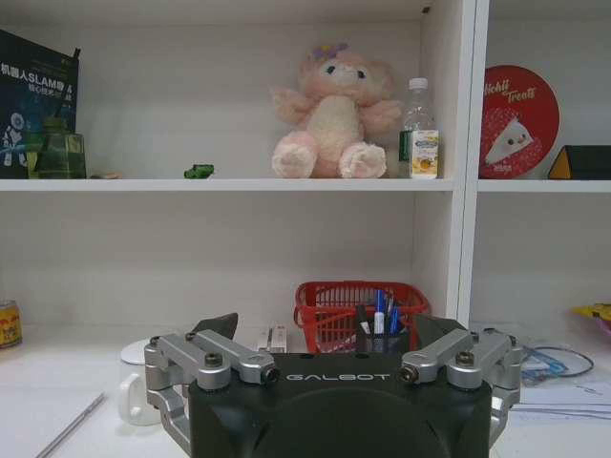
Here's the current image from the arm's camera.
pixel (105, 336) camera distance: 33.0 inches.
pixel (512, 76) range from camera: 28.5 inches.
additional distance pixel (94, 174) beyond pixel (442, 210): 7.9 inches.
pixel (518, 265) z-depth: 33.7 inches.
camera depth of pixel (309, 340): 28.2 inches.
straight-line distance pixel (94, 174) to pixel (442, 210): 29.7 inches.
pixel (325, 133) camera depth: 26.8 inches.
